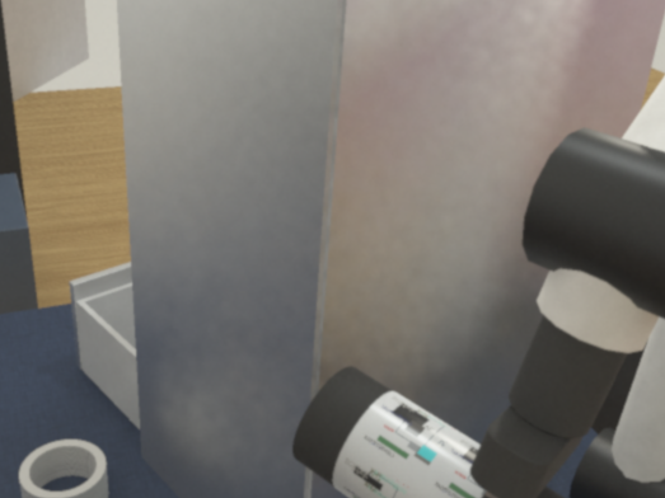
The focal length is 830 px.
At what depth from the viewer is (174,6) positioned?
714 mm

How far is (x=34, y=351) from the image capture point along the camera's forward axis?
4.060 feet

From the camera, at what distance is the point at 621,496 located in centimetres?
87.4

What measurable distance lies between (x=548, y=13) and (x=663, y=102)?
22.9 centimetres

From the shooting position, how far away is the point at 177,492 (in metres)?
1.002

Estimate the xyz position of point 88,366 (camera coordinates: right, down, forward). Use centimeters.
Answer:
(-34.5, 16.6, 116.6)

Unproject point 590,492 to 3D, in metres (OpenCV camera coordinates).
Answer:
(0.275, 0.260, 0.896)

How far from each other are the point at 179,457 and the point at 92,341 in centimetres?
24.9

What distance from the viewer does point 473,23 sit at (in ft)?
2.179

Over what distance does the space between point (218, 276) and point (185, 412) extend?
0.216 m

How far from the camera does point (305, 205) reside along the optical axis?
0.652 meters

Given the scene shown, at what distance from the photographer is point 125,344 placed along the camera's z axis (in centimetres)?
105.2

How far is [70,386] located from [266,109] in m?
0.678

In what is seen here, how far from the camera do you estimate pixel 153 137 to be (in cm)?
80.6

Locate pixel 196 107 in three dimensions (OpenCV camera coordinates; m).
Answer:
(-0.121, -0.126, 0.732)

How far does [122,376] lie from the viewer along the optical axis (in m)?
1.081
